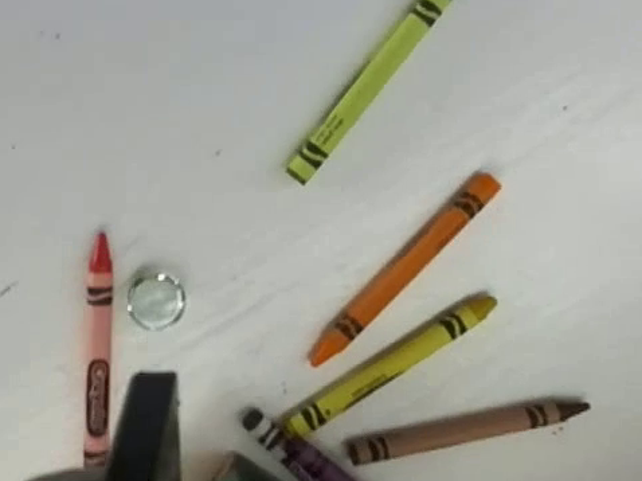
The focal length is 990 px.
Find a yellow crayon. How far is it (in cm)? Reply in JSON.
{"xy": [324, 406], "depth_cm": 35.0}
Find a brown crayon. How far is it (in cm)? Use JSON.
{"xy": [443, 433], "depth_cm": 36.1}
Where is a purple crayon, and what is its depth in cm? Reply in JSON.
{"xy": [305, 460], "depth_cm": 35.5}
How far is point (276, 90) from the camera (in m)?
0.329
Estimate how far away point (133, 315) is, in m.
0.341
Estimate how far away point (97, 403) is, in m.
0.344
